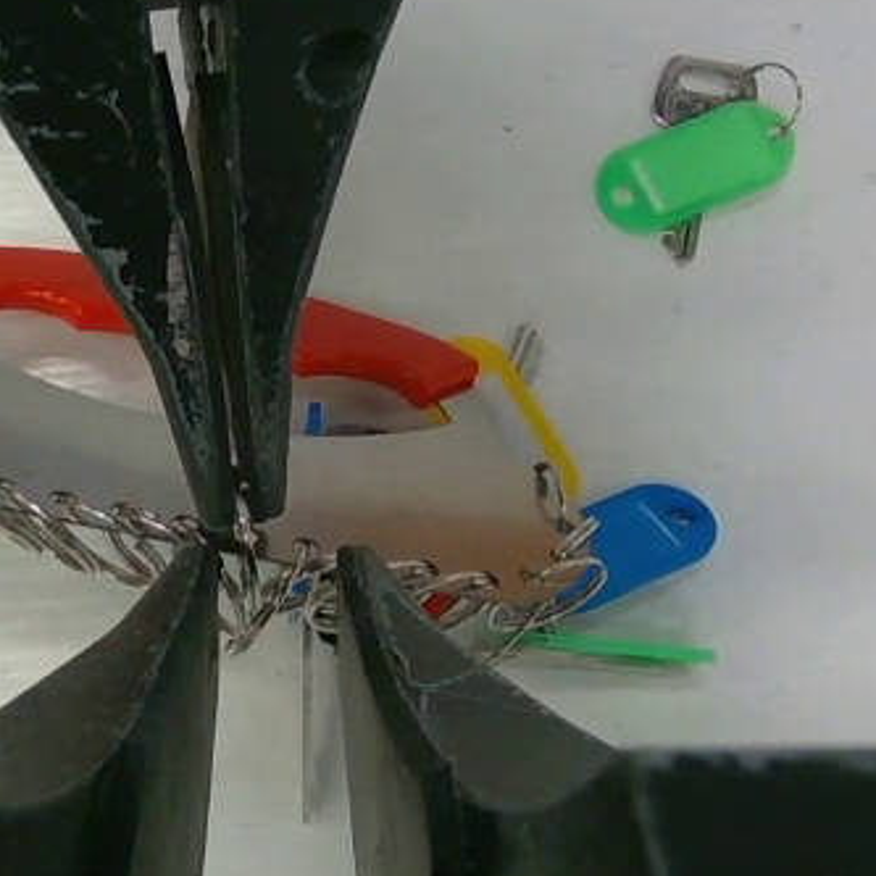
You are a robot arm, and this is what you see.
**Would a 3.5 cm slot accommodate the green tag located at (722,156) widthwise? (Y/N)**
Y

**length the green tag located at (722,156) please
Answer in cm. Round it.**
about 5 cm

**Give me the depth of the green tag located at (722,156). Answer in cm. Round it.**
about 24 cm

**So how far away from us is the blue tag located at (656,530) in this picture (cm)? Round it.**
about 22 cm

